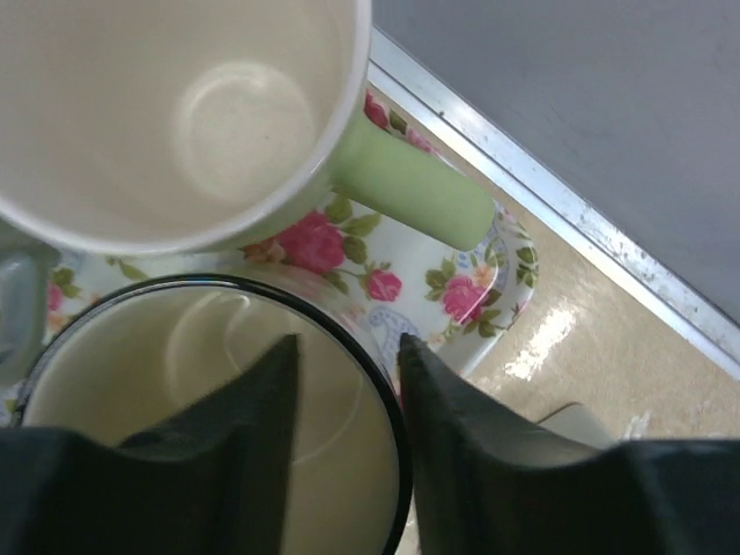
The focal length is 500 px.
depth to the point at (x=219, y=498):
6.0 centimeters.
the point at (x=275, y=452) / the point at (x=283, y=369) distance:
1.8 centimeters.
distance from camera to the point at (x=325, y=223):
18.8 centimeters.
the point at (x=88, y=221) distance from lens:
9.5 centimeters.
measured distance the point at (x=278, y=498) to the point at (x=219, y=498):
4.9 centimeters.
